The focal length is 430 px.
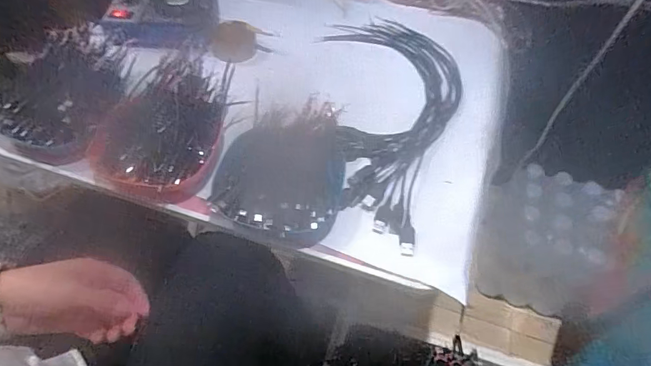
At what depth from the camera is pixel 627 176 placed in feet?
2.831

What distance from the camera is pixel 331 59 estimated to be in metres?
0.654

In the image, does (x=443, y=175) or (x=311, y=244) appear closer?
(x=311, y=244)

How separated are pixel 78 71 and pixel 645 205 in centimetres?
91.3

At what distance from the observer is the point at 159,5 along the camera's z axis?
61.9cm

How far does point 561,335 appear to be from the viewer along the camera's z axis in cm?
90.7

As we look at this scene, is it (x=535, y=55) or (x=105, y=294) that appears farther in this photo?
(x=535, y=55)

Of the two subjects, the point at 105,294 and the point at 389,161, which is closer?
the point at 105,294

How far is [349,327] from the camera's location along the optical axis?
0.749 meters

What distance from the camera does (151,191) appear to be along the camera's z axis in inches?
18.25

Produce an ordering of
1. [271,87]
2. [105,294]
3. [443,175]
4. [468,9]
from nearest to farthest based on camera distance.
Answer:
1. [105,294]
2. [443,175]
3. [271,87]
4. [468,9]

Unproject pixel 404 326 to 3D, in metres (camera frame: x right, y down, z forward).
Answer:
(0.144, 0.261, 0.773)

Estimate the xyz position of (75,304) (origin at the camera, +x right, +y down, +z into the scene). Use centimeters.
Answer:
(-24.2, 11.8, 41.6)

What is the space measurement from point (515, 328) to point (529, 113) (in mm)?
473

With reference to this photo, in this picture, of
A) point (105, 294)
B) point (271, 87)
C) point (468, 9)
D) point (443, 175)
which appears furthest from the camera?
point (468, 9)

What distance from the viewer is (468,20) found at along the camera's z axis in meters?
0.728

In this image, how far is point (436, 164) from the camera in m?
0.530

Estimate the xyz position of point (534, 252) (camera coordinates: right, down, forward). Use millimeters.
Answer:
(415, 138, 846)

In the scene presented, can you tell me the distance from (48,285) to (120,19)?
384 millimetres

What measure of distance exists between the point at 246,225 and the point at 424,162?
0.763 ft

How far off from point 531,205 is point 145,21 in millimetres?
762

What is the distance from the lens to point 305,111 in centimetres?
52.0

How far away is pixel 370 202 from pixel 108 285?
0.287 meters
